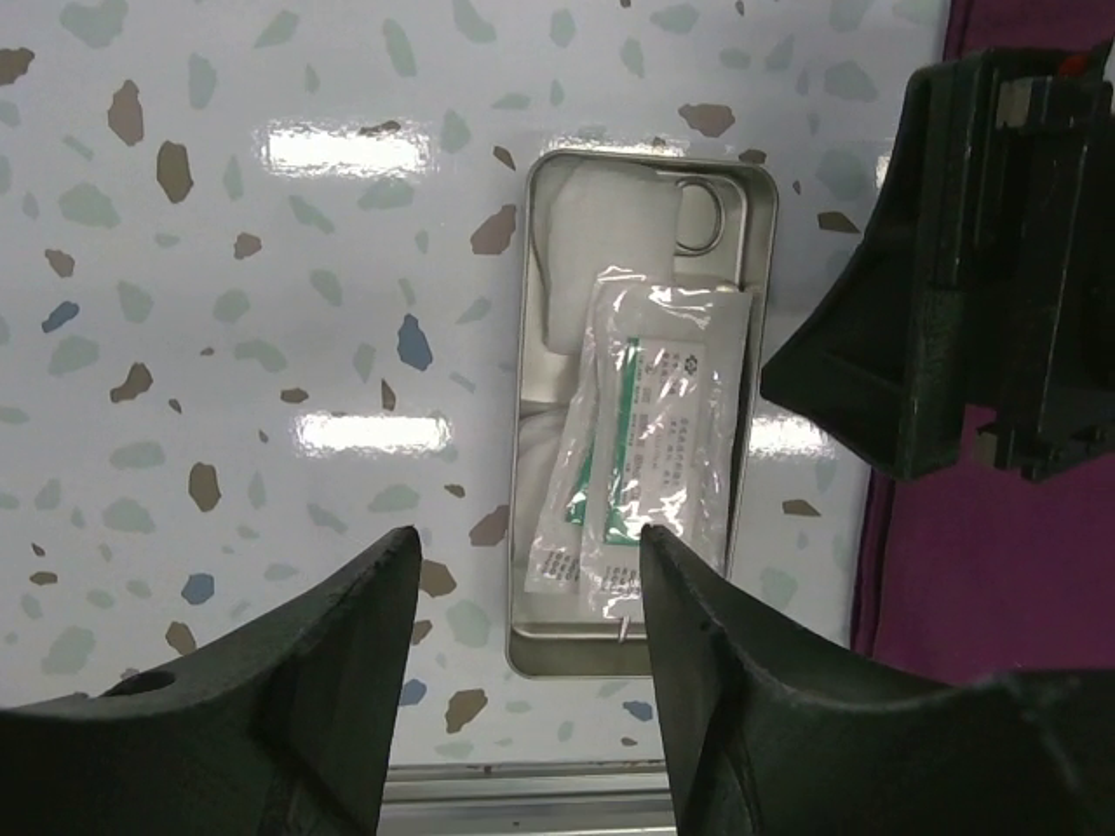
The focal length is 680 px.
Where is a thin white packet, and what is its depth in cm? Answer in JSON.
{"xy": [671, 343], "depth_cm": 25.2}
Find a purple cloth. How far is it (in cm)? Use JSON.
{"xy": [985, 579], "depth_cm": 30.5}
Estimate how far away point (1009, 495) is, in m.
0.29
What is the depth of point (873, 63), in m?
0.25
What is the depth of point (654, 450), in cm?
25.6
